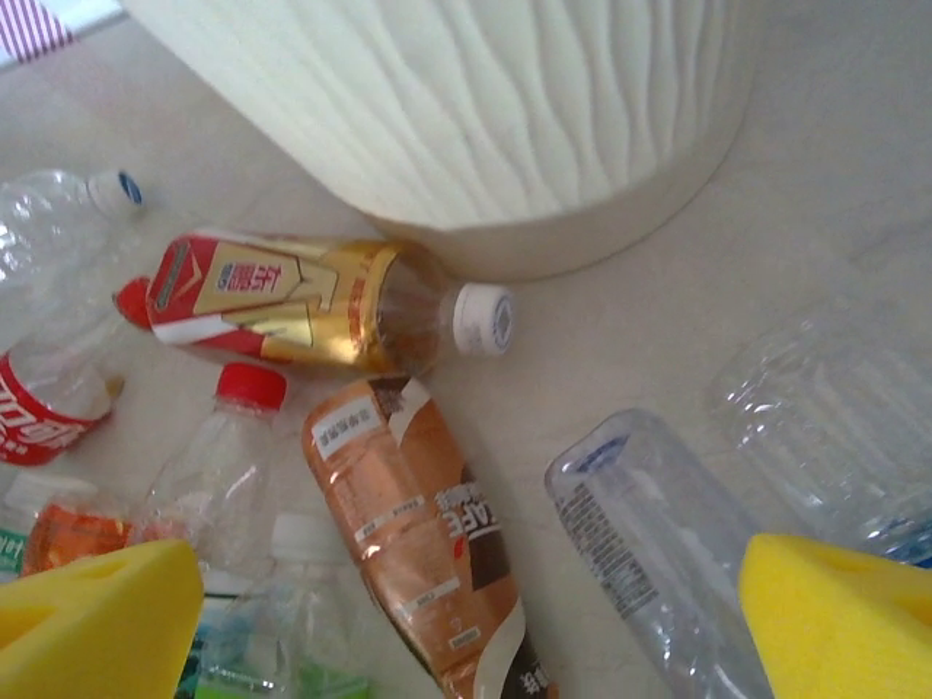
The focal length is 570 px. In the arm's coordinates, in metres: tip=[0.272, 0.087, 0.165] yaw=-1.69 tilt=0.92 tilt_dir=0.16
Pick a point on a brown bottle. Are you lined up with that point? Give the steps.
Brown bottle: pixel (423, 539)
Going straight down, the gripper lands at: (601, 587)
Gap right in the image ~ -0.052 m
Gap up in the image ~ 0.015 m
Image right, in the arm's axes = (cos(yaw), sin(yaw)) = (cos(-1.69), sin(-1.69)) = (-0.119, -0.993)
Image up, in the arm's axes = (-sin(yaw), cos(yaw)) = (0.993, -0.119)
Move = gap right * image right + gap up * image up = -0.052 * (-0.119, -0.993) + 0.015 * (0.993, -0.119) = (0.021, 0.050) m
Target = tip + move = (0.272, 0.087) + (0.021, 0.050) = (0.293, 0.137) m
Length of the move = sqrt(0.021**2 + 0.050**2) = 0.054 m
Lined up (within 0.02 m)? 0.054 >= 0.02, so no
